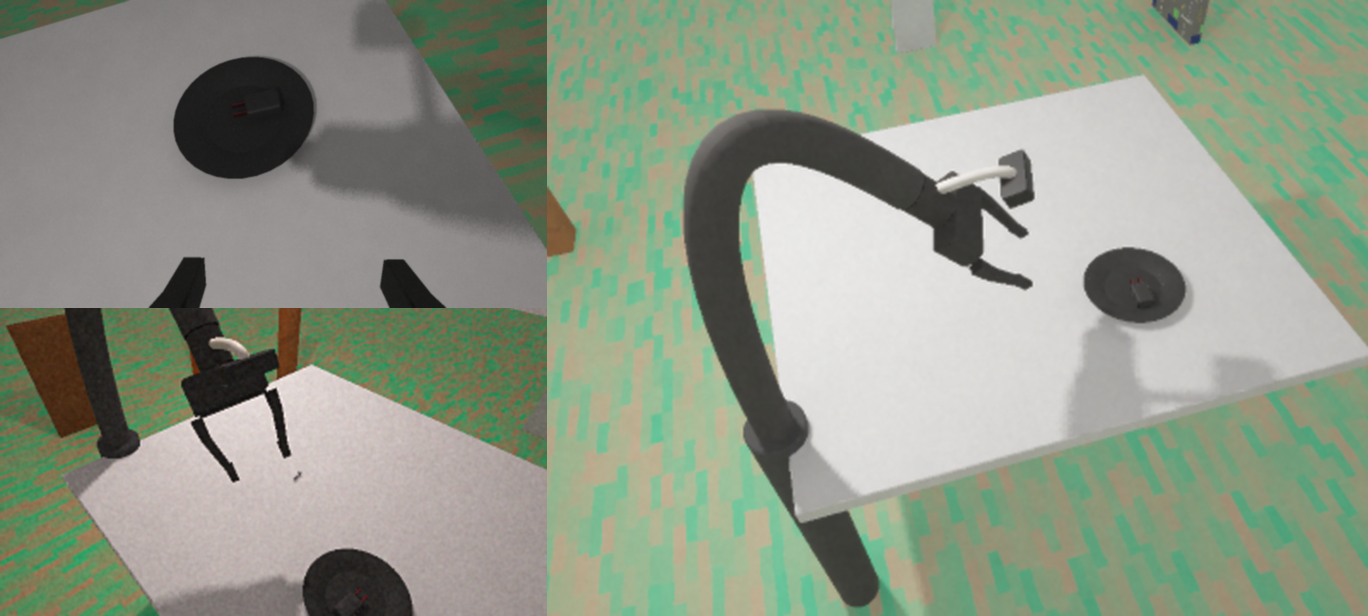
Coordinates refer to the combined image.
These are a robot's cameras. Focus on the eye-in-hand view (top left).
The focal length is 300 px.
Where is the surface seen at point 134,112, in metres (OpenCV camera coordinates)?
(-0.176, -0.054, 0.382)

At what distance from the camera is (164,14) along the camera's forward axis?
45.5 centimetres

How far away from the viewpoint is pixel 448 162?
0.986ft

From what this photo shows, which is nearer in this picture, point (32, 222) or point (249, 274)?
point (249, 274)

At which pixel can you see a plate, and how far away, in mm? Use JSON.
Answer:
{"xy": [241, 136], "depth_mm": 340}

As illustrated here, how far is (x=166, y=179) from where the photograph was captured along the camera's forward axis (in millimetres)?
335

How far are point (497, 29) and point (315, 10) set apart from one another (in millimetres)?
1186

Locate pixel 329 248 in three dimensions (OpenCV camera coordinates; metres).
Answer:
(0.052, 0.088, 0.281)

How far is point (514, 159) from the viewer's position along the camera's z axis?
0.976 metres

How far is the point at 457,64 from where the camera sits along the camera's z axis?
1.159 m

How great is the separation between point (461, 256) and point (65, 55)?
0.557 m

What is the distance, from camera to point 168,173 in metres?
0.338

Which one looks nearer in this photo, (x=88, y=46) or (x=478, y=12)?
(x=88, y=46)

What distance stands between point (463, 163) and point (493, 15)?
1.315 meters

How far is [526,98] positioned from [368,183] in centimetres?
112.1

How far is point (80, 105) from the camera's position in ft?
1.309

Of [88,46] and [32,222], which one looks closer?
[32,222]

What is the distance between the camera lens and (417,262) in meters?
0.266
